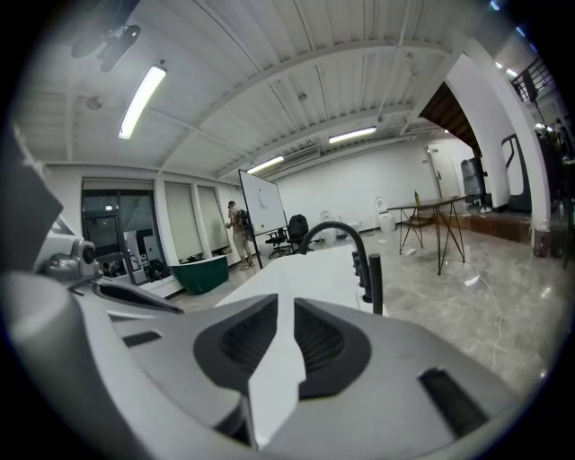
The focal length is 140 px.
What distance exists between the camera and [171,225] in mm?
2670

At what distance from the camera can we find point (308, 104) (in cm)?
202.7

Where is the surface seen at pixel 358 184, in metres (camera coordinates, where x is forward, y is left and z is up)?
(3.951, -2.330, 1.389)

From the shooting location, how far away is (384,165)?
352.3 centimetres

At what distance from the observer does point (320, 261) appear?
1.026 meters

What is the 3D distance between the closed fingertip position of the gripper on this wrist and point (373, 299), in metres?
0.333

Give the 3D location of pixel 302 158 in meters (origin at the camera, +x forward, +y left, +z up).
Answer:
(3.797, -0.496, 2.084)

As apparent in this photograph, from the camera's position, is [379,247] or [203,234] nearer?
[379,247]

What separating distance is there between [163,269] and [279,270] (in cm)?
295.5

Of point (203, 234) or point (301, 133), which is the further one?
point (203, 234)

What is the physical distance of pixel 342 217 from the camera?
427.1 centimetres

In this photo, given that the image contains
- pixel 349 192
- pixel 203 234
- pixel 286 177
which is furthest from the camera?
pixel 286 177

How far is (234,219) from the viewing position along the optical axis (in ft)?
10.521

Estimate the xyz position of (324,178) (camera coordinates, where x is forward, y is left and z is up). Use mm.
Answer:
(4319, -1315, 1667)

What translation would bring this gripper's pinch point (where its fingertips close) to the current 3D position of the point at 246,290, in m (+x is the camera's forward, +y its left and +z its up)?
(0.677, 0.239, -0.343)

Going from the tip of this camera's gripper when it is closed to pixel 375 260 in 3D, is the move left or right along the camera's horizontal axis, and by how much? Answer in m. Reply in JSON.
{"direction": "right", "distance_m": 0.221}

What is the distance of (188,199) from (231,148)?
182.9 centimetres

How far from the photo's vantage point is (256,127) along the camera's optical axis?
94.78 inches

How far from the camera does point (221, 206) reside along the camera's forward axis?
4.105 meters

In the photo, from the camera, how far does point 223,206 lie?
13.713ft

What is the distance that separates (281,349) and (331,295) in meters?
0.329

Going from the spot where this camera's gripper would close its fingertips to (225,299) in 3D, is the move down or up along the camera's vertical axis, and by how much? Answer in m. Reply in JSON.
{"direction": "down", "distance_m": 0.362}

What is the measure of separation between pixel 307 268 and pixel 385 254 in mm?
1850

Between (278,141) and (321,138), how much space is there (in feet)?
4.066

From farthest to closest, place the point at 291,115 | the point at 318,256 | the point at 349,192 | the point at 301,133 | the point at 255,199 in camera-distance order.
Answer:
1. the point at 349,192
2. the point at 301,133
3. the point at 291,115
4. the point at 255,199
5. the point at 318,256

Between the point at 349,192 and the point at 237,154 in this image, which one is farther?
the point at 349,192

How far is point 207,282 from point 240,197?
3554 mm
